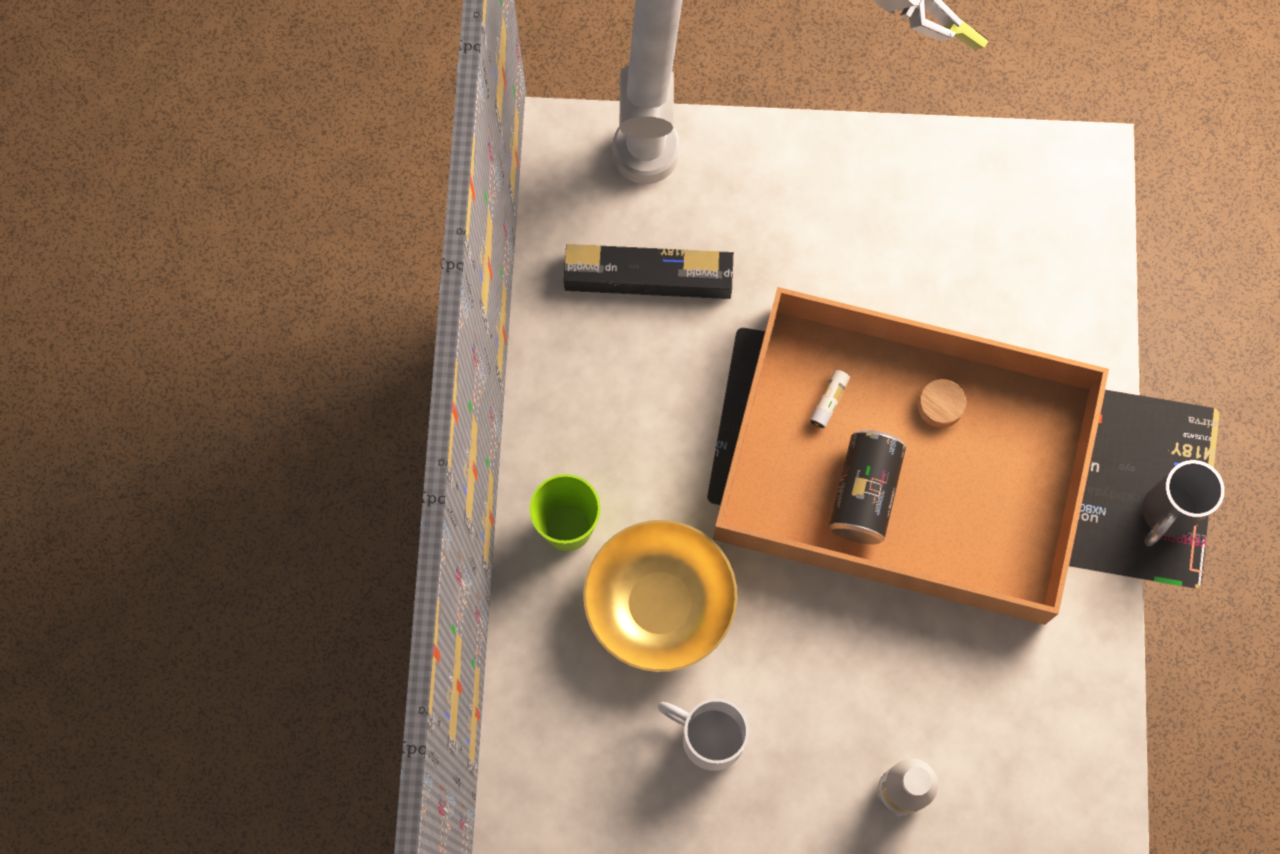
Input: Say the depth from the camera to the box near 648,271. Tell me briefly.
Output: Maybe 2.32 m.
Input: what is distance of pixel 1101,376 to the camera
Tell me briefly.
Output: Roughly 2.25 m from the viewpoint.
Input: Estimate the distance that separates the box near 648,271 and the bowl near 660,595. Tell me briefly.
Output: Estimated: 0.39 m.
